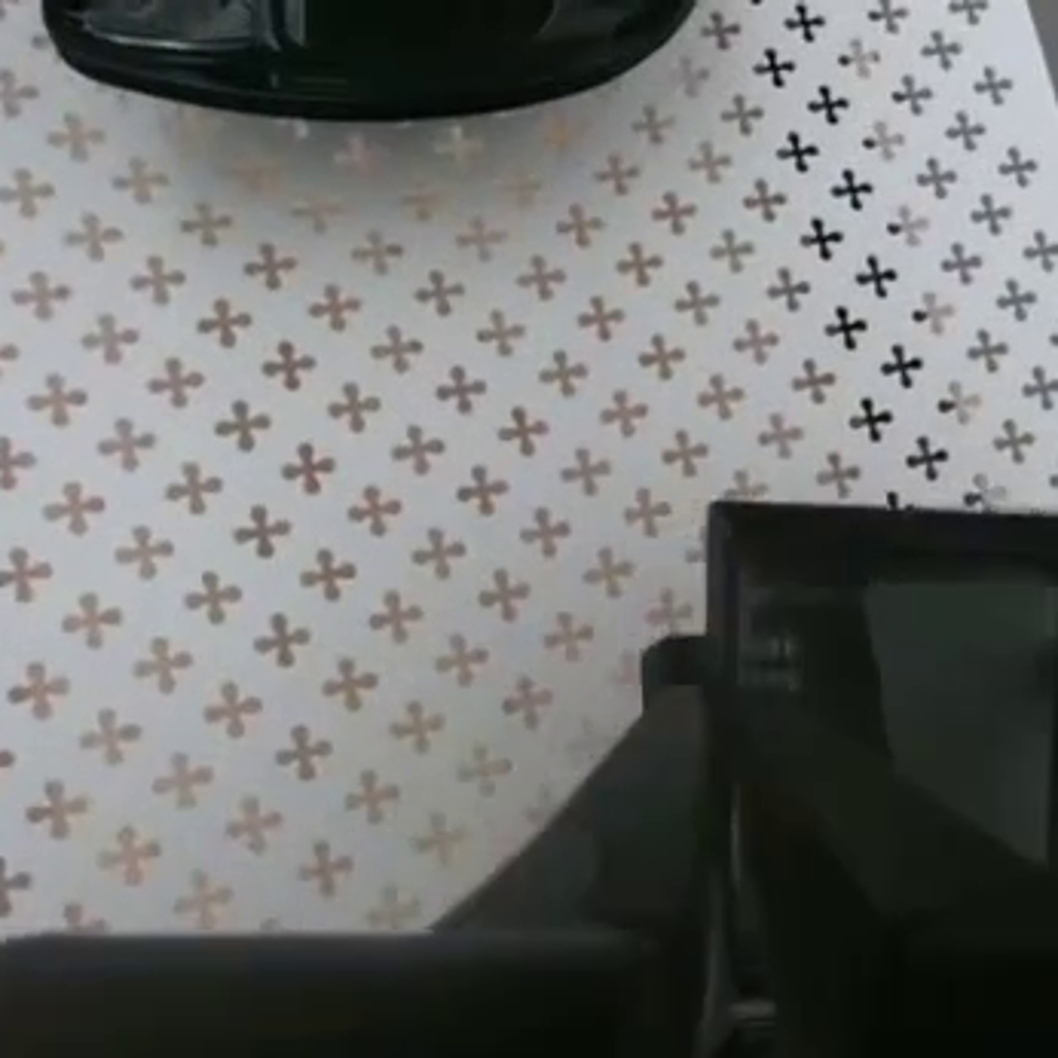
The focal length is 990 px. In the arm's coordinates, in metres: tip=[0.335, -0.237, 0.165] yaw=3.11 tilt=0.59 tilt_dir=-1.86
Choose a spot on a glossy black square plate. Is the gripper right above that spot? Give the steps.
Glossy black square plate: pixel (964, 720)
Where the gripper would land: (659, 738)
Error right in the image ~ 0.028 m
Error up in the image ~ 0.001 m
Image right, in the arm's axes = (cos(yaw), sin(yaw)) = (cos(3.11), sin(3.11)) = (-1.000, 0.032)
Image up, in the arm's axes = (-sin(yaw), cos(yaw)) = (-0.032, -1.000)
Move = error right * image right + error up * image up = 0.028 * (-1.000, 0.032) + 0.001 * (-0.032, -1.000) = (-0.028, 0.000) m
Goal = tip + move = (0.335, -0.237) + (-0.028, 0.000) = (0.307, -0.237) m
Distance to move = sqrt((-0.028)**2 + 0.000**2) = 0.028 m
Lined up (within 0.02 m)? 0.028 >= 0.02, so no
